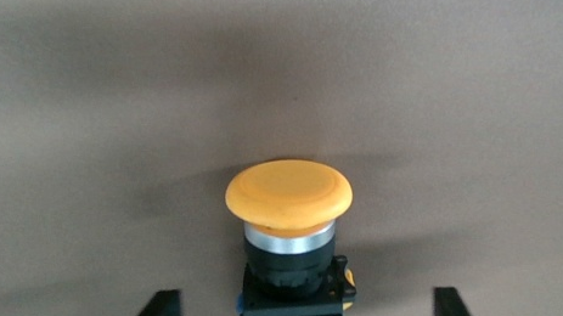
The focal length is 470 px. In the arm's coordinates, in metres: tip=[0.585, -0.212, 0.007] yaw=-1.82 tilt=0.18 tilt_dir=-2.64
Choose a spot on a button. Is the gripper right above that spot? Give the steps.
Button: pixel (291, 292)
Spot straight below the gripper: (307, 300)
Error right in the image ~ -0.006 m
Error up in the image ~ 0.015 m
Image right, in the arm's axes = (cos(yaw), sin(yaw)) = (cos(-1.82), sin(-1.82)) = (-0.247, -0.969)
Image up, in the arm's axes = (-sin(yaw), cos(yaw)) = (0.969, -0.247)
Move = error right * image right + error up * image up = -0.006 * (-0.247, -0.969) + 0.015 * (0.969, -0.247) = (0.016, 0.002) m
Target = tip + move = (0.585, -0.212) + (0.016, 0.002) = (0.601, -0.210) m
Length of the move = sqrt(0.016**2 + 0.002**2) = 0.016 m
Lined up (within 0.02 m)? 0.016 < 0.02, so yes
